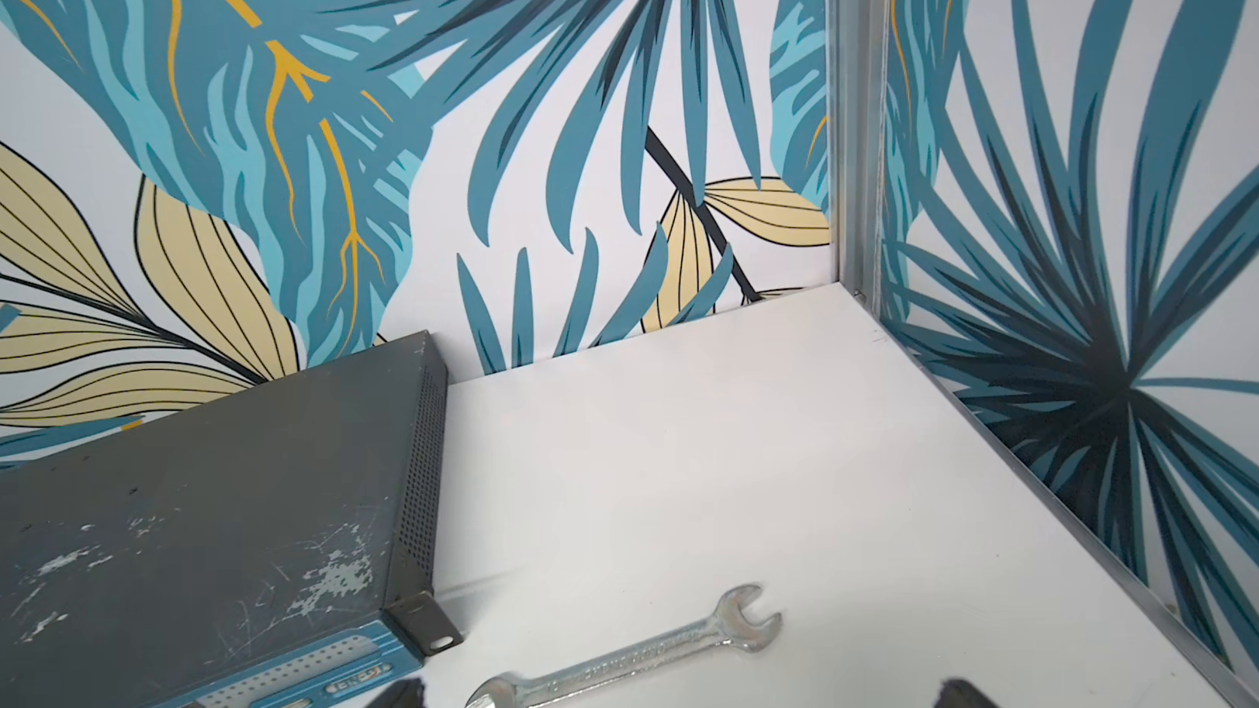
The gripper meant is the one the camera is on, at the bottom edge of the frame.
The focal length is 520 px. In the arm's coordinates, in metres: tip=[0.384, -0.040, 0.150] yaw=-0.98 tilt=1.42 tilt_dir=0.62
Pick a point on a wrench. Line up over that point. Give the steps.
Wrench: at (515, 695)
Going straight down, the gripper lands: below the picture
Offset right in the picture ≈ -0.103 m
Offset up in the picture ≈ 0.078 m
Picture right, in the arm's axes = (cos(yaw), sin(yaw)) = (cos(-0.98), sin(-0.98)) = (0.557, -0.830)
Picture up, in the arm's axes = (-sin(yaw), cos(yaw)) = (0.830, 0.557)
Move = offset right × picture right + offset up × picture up = -0.103 × (0.557, -0.830) + 0.078 × (0.830, 0.557) = (0.007, 0.129) m
Goal = tip + move = (0.384, -0.040) + (0.007, 0.129) = (0.391, 0.089) m
Length of the move = √(0.007² + 0.129²) = 0.129 m
Already lined up (within 0.02 m)? 0.129 ≥ 0.02, so no
